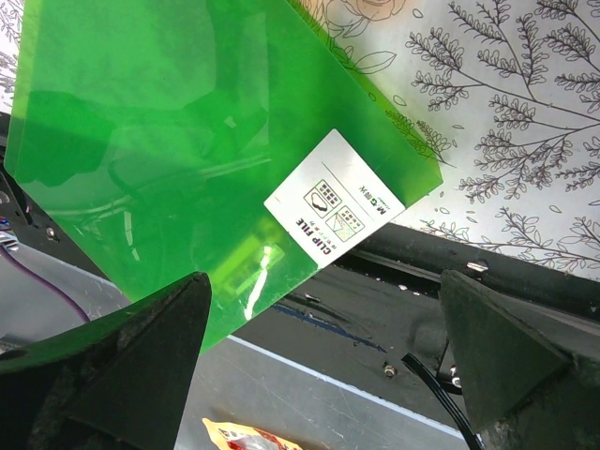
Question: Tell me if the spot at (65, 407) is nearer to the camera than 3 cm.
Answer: Nope.

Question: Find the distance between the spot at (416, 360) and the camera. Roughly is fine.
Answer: Maybe 25 cm.

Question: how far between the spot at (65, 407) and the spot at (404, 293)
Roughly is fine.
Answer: I get 20 cm.

